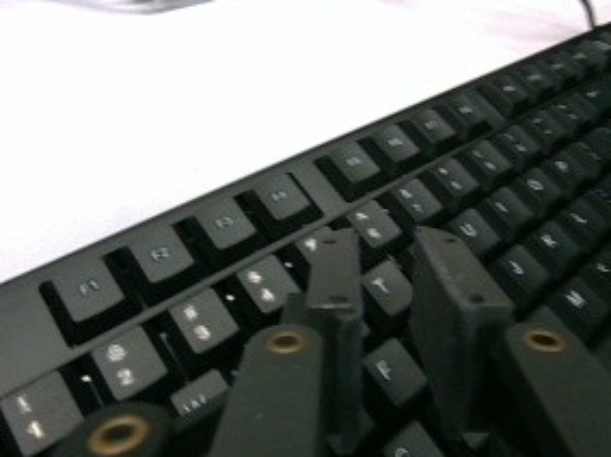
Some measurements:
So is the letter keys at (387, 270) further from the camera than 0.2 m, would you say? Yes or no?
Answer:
No
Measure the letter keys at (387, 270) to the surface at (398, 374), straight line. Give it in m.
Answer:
The distance is about 0.030 m.
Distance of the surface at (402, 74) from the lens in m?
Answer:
Approximately 0.220 m.
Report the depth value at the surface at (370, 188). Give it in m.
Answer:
The depth is 0.153 m.
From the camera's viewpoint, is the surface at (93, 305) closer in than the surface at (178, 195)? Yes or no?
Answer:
Yes
